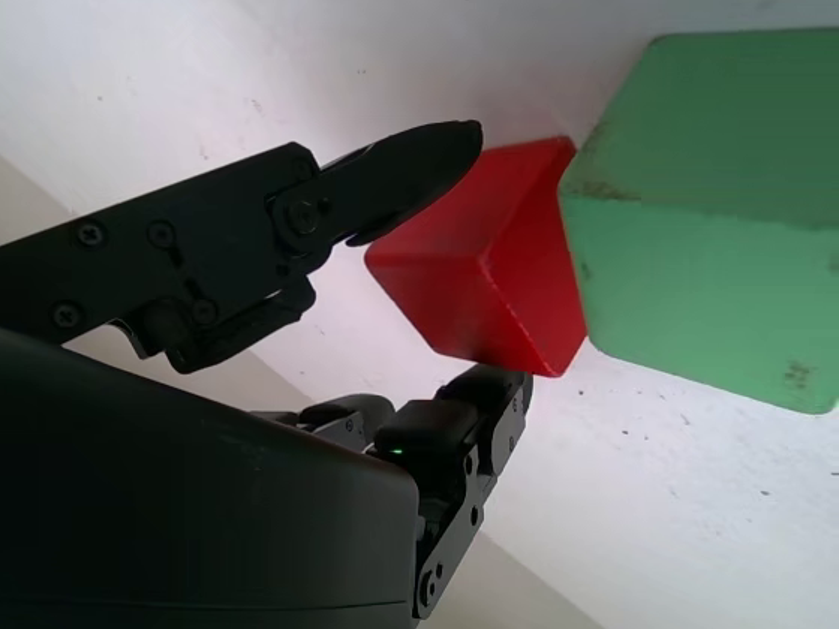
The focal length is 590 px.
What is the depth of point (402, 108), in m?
0.185
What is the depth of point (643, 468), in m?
0.286
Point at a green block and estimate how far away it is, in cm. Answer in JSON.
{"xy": [700, 189], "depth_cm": 8.7}
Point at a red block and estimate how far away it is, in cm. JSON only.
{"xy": [477, 270], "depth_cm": 13.8}
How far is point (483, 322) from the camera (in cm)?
15.6
